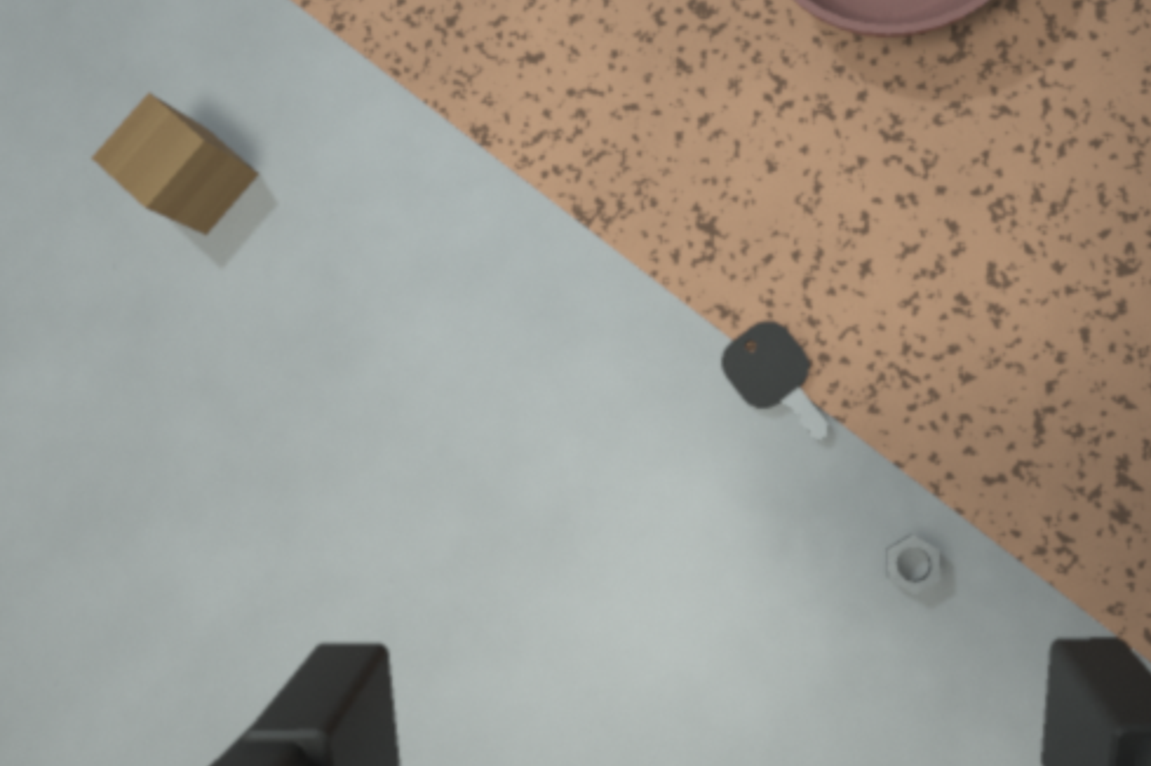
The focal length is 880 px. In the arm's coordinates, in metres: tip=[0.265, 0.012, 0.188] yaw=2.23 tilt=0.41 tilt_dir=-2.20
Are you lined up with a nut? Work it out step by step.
Nut: pixel (931, 572)
Where the gripper would land: (787, 585)
Error right in the picture ≈ 0.046 m
Error up in the picture ≈ 0.005 m
Picture right, in the arm's axes = (cos(yaw), sin(yaw)) = (cos(2.23), sin(2.23)) = (-0.612, 0.790)
Picture up, in the arm's axes = (-sin(yaw), cos(yaw)) = (-0.790, -0.612)
Move = error right · picture right + error up · picture up = 0.046 · (-0.612, 0.790) + 0.005 · (-0.790, -0.612) = (-0.032, 0.033) m
Goal = tip + move = (0.265, 0.012) + (-0.032, 0.033) = (0.233, 0.045) m
Length of the move = √((-0.032)² + 0.033²) = 0.046 m
Lined up (within 0.02 m)? 0.046 ≥ 0.02, so no
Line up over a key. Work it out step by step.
Key: pixel (771, 372)
Where the gripper would land: (787, 585)
Error right in the picture ≈ -0.003 m
Error up in the picture ≈ 0.071 m
Picture right, in the arm's axes = (cos(yaw), sin(yaw)) = (cos(2.23), sin(2.23)) = (-0.612, 0.790)
Picture up, in the arm's axes = (-sin(yaw), cos(yaw)) = (-0.790, -0.612)
Move = error right · picture right + error up · picture up = -0.003 · (-0.612, 0.790) + 0.071 · (-0.790, -0.612) = (-0.054, -0.046) m
Goal = tip + move = (0.265, 0.012) + (-0.054, -0.046) = (0.211, -0.034) m
Length of the move = √((-0.054)² + (-0.046)²) = 0.071 m
Lined up to begin with (within 0.02 m)? 0.071 ≥ 0.02, so no
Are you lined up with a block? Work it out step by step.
Block: pixel (174, 165)
Where the gripper would land: (787, 585)
Error right in the picture ≈ -0.212 m
Error up in the picture ≈ 0.148 m
Picture right, in the arm's axes = (cos(yaw), sin(yaw)) = (cos(2.23), sin(2.23)) = (-0.612, 0.790)
Picture up, in the arm's axes = (-sin(yaw), cos(yaw)) = (-0.790, -0.612)
Move = error right · picture right + error up · picture up = -0.212 · (-0.612, 0.790) + 0.148 · (-0.790, -0.612) = (0.013, -0.258) m
Goal = tip + move = (0.265, 0.012) + (0.013, -0.258) = (0.278, -0.246) m
Length of the move = √(0.013² + (-0.258)²) = 0.258 m
Lined up (within 0.02 m)? 0.258 ≥ 0.02, so no
